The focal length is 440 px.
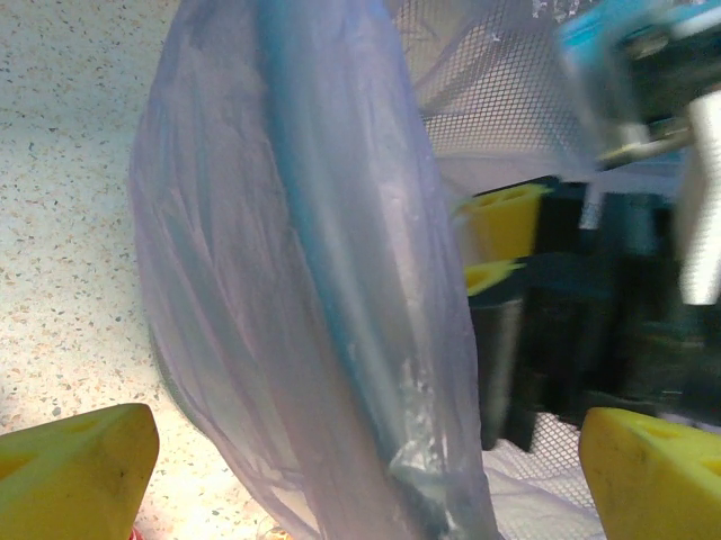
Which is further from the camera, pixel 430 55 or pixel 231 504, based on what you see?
pixel 231 504

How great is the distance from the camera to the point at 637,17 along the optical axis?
0.316 feet

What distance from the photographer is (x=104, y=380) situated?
0.897ft

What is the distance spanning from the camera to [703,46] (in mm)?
93

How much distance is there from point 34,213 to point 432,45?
260 millimetres

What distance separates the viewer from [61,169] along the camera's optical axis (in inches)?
11.37

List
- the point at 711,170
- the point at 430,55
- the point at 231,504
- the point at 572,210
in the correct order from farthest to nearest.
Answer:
1. the point at 231,504
2. the point at 430,55
3. the point at 572,210
4. the point at 711,170

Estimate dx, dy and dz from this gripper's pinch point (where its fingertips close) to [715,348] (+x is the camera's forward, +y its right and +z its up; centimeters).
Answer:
(2.1, 9.2, 1.3)

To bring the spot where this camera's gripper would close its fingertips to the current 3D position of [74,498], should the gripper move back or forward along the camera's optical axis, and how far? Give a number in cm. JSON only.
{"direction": "back", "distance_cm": 2.4}

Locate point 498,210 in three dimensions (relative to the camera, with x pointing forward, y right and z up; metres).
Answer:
(0.171, 0.054, 0.023)

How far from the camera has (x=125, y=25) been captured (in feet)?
1.109

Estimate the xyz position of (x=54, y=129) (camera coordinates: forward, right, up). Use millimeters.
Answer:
(293, -206, 94)

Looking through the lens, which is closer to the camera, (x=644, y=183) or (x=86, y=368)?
(x=644, y=183)

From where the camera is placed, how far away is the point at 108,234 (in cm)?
29.5

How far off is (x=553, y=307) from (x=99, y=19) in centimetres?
38.2

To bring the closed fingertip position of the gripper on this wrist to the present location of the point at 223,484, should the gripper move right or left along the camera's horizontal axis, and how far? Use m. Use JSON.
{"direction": "left", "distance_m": 0.094}

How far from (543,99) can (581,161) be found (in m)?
0.042

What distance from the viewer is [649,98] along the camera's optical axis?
0.103 meters

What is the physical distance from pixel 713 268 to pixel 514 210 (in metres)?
0.069

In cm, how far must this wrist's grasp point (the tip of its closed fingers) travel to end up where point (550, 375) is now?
6.2

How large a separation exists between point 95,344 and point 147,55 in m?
0.226

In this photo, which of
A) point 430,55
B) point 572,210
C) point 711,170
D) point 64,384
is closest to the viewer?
point 711,170

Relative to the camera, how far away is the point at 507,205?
16.9cm

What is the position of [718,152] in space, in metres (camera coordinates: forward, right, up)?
(0.100, 0.083, 0.027)

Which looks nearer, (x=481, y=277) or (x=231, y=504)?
(x=481, y=277)

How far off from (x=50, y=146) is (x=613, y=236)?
0.331m

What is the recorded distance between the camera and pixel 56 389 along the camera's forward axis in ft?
0.850
